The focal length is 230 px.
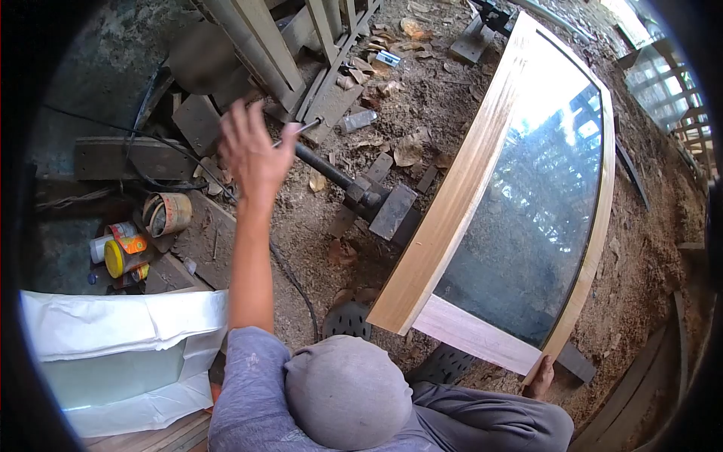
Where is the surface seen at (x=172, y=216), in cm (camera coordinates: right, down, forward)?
(-46.7, -4.3, 39.8)

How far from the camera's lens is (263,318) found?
1.069 ft

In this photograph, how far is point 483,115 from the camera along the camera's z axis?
38.6 cm

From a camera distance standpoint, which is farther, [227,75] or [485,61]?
[485,61]

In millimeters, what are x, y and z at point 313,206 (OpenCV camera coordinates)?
(-139, -69, 557)

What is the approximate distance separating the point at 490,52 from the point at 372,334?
3.188 feet

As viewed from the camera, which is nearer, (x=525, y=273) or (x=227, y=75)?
(x=227, y=75)

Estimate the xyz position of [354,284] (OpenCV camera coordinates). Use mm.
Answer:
(-40, 125, 576)

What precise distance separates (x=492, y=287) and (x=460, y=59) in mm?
650

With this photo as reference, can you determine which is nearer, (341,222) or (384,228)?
(384,228)

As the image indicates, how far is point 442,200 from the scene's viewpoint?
1.267 feet

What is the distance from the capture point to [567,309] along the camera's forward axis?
0.375 metres

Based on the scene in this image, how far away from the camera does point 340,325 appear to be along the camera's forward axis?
537 millimetres

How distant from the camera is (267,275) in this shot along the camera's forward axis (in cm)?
33.8

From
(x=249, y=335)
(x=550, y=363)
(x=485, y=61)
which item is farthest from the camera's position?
(x=485, y=61)

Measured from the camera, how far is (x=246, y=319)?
1.009 feet

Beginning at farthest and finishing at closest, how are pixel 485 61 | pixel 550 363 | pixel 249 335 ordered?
1. pixel 485 61
2. pixel 550 363
3. pixel 249 335

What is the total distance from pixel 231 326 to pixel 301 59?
64.1cm

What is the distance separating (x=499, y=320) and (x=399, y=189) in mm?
328

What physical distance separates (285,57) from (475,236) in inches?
22.52

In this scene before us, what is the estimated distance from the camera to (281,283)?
0.564 m

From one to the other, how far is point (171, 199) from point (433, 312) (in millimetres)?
631

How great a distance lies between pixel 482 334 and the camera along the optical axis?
0.381 meters
